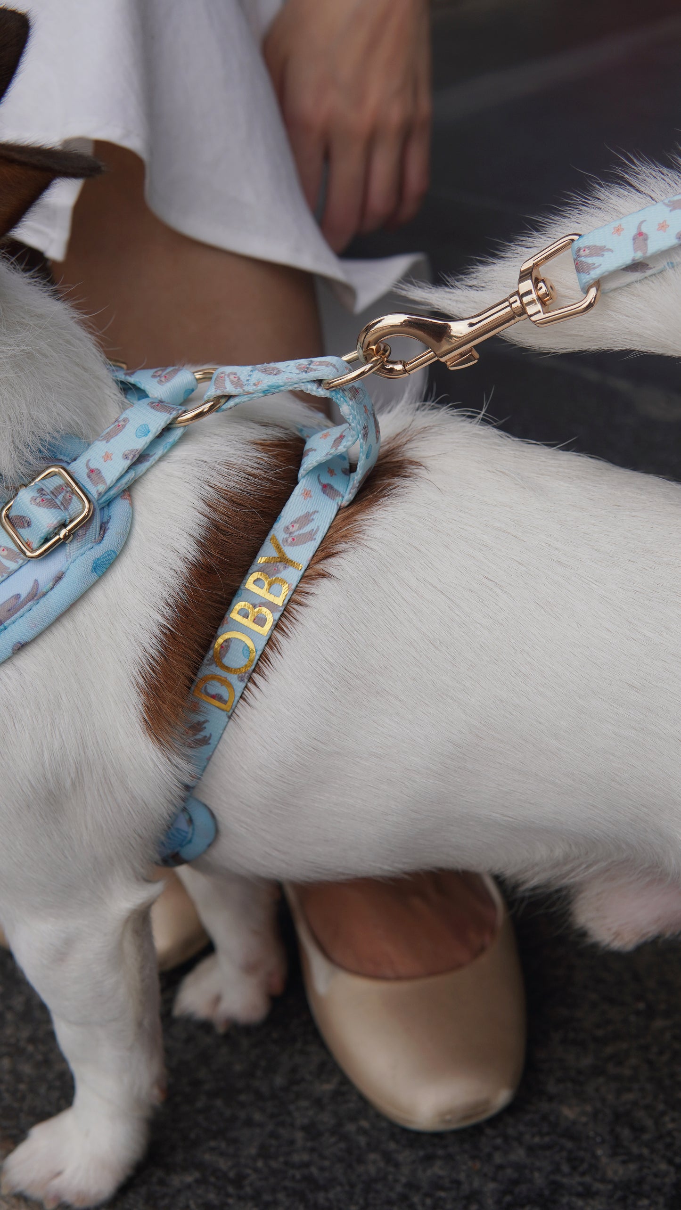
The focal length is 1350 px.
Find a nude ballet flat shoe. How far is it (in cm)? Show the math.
Position in the image: (425, 1029)
Edge pixels: (306, 990), (521, 1060)
Apparent size = √((521 - 306)² + (1060 - 990)²) = 226 px
True size ≈ 8.0 cm
Distance = focal length × true size / apparent size = 1350 × 8.0 / 226 = 47.8 cm
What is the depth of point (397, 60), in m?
0.53
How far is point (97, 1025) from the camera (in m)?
0.41
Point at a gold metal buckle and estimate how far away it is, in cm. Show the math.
Position in the image: (468, 329)
Edge pixels: (325, 382), (599, 283)
Apparent size = √((599 - 325)² + (382 - 283)²) = 291 px
True size ≈ 8.0 cm
Distance = focal length × true size / apparent size = 1350 × 8.0 / 291 = 37.1 cm
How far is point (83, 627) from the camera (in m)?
0.36
